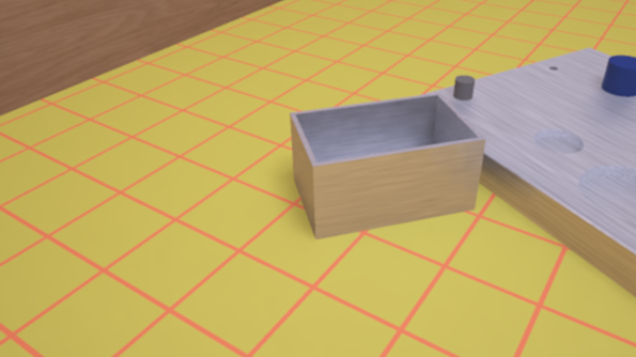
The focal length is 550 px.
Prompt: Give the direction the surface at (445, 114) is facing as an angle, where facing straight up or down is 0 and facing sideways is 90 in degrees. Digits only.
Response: 90

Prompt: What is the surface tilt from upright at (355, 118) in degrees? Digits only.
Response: 0

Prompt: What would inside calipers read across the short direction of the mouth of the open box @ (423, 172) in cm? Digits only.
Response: 4.2

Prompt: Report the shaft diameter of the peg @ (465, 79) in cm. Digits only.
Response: 1.1

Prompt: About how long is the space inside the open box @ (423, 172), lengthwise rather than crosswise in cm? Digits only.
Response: 7.2

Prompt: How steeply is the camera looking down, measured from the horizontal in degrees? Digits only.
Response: 35

